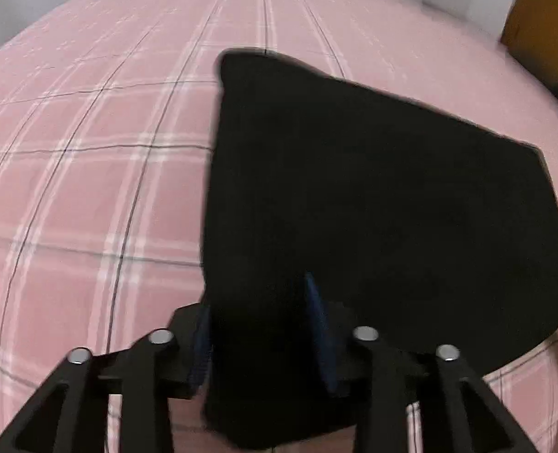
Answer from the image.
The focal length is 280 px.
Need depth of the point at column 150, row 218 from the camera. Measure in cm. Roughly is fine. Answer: 17 centimetres.
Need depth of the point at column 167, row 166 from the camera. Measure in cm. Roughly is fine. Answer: 19 centimetres.
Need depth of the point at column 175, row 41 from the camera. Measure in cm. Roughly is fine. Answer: 31 centimetres.
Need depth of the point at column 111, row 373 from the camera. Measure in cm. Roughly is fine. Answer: 6 centimetres.
